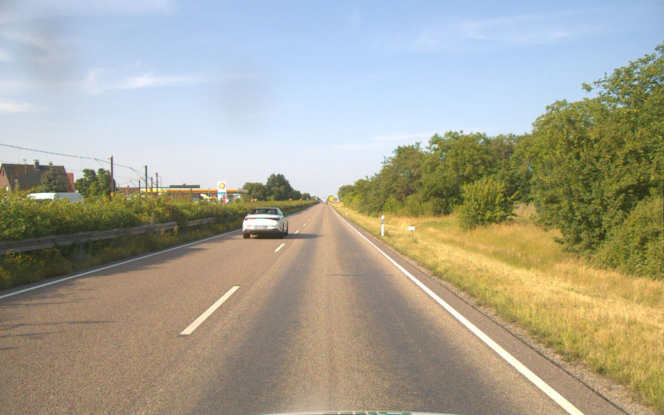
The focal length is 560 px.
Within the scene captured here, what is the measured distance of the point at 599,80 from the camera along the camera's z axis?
108 ft

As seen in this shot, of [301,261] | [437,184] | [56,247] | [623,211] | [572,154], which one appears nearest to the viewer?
[56,247]

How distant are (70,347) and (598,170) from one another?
20822mm

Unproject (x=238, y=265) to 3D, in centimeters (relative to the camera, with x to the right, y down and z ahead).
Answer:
(-251, 149, 1420)

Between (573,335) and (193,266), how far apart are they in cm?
993

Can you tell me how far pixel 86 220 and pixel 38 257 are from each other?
230 centimetres

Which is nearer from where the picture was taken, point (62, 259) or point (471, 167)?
point (62, 259)

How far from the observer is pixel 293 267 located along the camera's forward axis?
13600mm

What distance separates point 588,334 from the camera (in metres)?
7.08

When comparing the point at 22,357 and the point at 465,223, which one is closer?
the point at 22,357

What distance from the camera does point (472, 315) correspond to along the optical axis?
25.8ft

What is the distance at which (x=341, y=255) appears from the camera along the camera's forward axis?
57.3ft

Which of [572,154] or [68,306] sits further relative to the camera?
[572,154]

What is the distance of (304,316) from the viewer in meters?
7.72

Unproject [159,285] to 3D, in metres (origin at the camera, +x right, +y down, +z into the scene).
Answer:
(-3.37, 1.48, 10.59)

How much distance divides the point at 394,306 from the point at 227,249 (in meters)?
11.4

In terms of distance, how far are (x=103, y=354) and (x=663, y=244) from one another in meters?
16.8

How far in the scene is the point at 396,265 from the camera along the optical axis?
14.5 meters

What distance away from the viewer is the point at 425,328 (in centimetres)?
699

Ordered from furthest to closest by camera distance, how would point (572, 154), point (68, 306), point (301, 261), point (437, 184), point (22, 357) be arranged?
point (437, 184) → point (572, 154) → point (301, 261) → point (68, 306) → point (22, 357)

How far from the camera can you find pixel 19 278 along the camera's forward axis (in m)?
10.6

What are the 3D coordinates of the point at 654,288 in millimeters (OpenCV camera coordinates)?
(8066, 2035, 14195)

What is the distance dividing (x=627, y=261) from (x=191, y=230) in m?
18.1
